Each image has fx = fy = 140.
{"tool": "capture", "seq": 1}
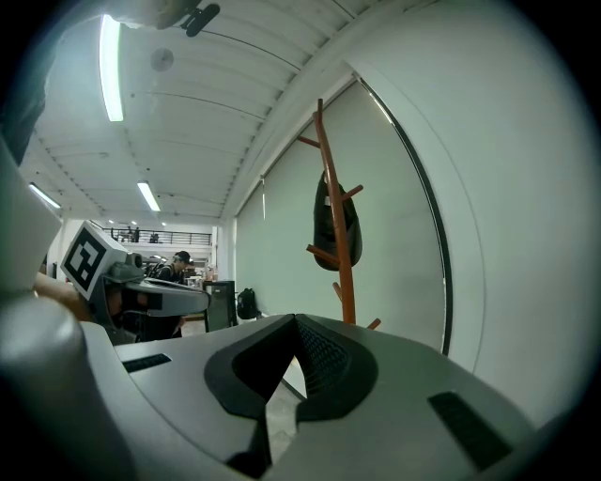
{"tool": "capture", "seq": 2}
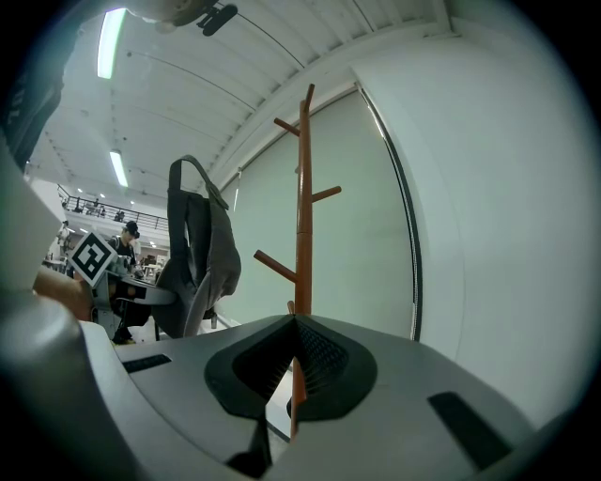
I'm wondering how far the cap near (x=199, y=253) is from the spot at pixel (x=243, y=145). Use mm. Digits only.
1984
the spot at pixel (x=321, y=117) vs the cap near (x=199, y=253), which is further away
spot at pixel (x=321, y=117)
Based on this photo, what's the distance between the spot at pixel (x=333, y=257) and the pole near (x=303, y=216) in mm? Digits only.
531
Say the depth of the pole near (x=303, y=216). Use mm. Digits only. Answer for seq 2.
284
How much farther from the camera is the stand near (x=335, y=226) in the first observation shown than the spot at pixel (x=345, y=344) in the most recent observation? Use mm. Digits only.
296
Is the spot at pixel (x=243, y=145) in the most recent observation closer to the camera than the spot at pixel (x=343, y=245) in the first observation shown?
no
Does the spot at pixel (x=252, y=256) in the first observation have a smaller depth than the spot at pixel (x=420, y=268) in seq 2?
no
